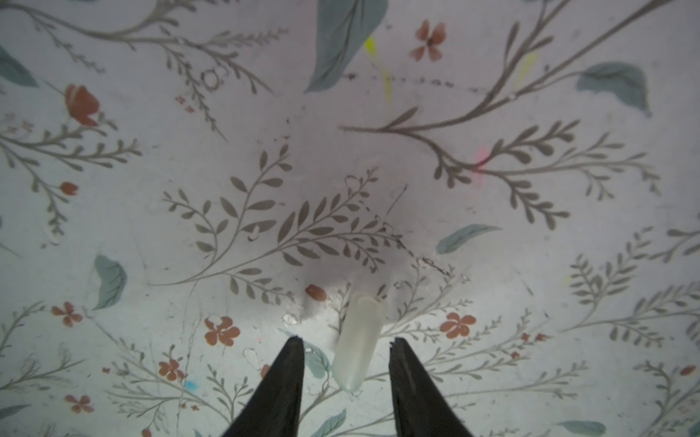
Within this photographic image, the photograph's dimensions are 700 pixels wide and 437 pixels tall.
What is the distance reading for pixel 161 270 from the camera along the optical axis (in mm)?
101

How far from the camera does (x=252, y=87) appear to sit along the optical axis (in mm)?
79

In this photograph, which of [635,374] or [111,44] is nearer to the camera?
[111,44]

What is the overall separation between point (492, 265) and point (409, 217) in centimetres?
3.9

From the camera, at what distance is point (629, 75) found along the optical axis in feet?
0.25

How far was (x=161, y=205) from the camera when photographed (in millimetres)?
92

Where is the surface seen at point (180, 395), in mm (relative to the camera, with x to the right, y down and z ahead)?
(-84, 86, 123)

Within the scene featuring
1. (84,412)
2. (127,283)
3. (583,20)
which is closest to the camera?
(583,20)

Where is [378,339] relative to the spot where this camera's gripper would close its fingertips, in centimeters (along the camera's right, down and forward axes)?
(1.5, 0.3, 1.6)

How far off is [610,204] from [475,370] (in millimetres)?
85

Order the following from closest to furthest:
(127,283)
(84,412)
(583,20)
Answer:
(583,20)
(127,283)
(84,412)

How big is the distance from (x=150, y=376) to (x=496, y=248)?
0.17 metres

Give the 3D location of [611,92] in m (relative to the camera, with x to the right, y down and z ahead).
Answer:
(0.084, -0.036, 0.078)

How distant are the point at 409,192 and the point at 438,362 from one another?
79 mm

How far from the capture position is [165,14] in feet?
0.24

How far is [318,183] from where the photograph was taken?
8.9 centimetres

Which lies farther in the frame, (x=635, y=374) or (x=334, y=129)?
(x=635, y=374)

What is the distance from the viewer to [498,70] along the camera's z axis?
0.08 meters

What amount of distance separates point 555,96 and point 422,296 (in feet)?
0.27

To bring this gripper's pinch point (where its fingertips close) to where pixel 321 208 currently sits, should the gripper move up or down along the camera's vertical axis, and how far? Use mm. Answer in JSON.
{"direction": "up", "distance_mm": 52}

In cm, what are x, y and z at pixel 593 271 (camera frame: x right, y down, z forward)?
(9.8, 2.2, 9.8)

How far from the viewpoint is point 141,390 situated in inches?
4.81

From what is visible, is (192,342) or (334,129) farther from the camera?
(192,342)

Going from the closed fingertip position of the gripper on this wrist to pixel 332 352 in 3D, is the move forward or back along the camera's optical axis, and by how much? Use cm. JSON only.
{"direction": "forward", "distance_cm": 1.8}

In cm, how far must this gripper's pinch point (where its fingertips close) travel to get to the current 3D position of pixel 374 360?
2.8

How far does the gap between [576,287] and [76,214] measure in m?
0.20

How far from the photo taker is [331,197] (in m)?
0.09
